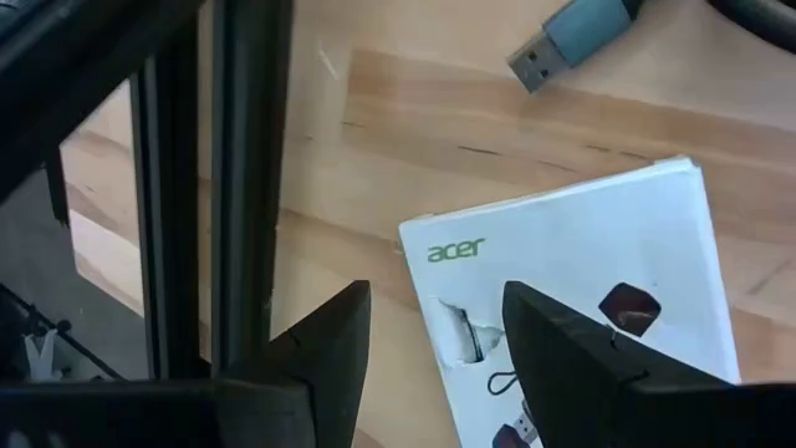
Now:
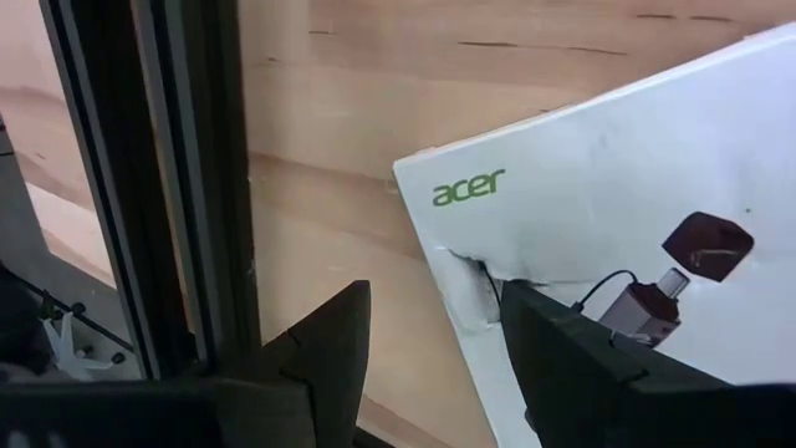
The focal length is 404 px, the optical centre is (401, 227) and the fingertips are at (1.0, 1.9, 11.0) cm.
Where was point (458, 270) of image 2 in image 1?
[444, 316]
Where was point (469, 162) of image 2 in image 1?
[458, 230]
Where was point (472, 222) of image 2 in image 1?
[457, 277]
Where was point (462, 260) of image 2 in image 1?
[448, 308]
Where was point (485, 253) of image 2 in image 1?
[466, 303]
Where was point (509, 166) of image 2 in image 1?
[488, 236]
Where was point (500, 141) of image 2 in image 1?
[483, 216]
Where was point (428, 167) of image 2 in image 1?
[426, 231]
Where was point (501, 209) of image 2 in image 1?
[480, 269]
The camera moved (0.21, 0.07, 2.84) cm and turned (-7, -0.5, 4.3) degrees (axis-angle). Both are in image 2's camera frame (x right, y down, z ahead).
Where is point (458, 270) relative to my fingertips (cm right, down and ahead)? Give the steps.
Match in image 1: (444, 316)
Lens distortion: small
Corrected for the turn = (444, 316) rotated by (7, 0.5, -4.3) degrees = (451, 262)
Disparity in y = 262 − 270 = -8 px, too small to triangulate
Depth by eye ≈ 10.9 cm
Right of the camera = (x − centre x) × depth ÷ focal length = (458 − 401) × 10.9 ÷ 404 = 1.5 cm
Down from the camera = (y − centre y) × depth ÷ focal length = (270 − 227) × 10.9 ÷ 404 = 1.2 cm
Offset = (right, down, depth) − fingertips = (1.5, 1.2, 10.9) − (1.0, 1.9, 11.0) = (0.5, -0.7, -0.1) cm
Between the fingers? yes
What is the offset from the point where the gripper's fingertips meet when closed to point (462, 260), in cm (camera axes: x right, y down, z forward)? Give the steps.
Match in image 1: (448, 308)
Lens distortion: small
Corrected for the turn = (448, 308) rotated by (7, 0.5, -4.3) degrees = (455, 254)
Disparity in x = 455 − 462 = -7 px, too small to triangulate
Depth by eye ≈ 10.8 cm
Right of the camera = (x − centre x) × depth ÷ focal length = (462 − 401) × 10.8 ÷ 404 = 1.6 cm
Down from the camera = (y − centre y) × depth ÷ focal length = (260 − 227) × 10.8 ÷ 404 = 0.9 cm
Offset = (right, down, depth) − fingertips = (1.6, 0.9, 10.8) − (1.0, 1.9, 11.0) = (0.6, -1.0, -0.2) cm
Between the fingers? maybe
